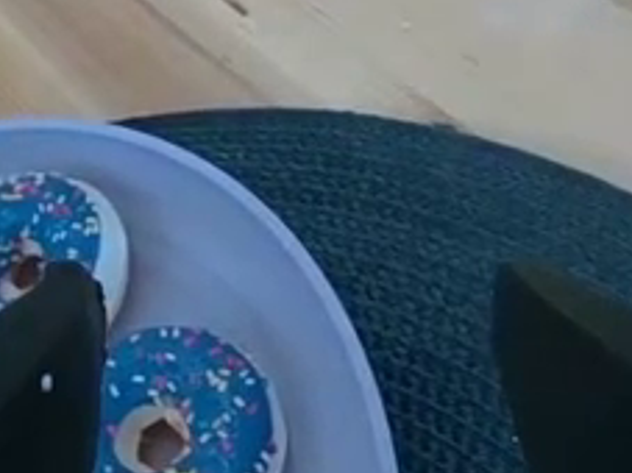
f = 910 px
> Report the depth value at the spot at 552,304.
0.096m
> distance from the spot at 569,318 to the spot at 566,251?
0.109m
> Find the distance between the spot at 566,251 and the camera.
0.198m
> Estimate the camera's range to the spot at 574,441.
0.093m
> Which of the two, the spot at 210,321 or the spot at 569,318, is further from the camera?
The spot at 210,321
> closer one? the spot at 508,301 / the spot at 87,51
The spot at 508,301
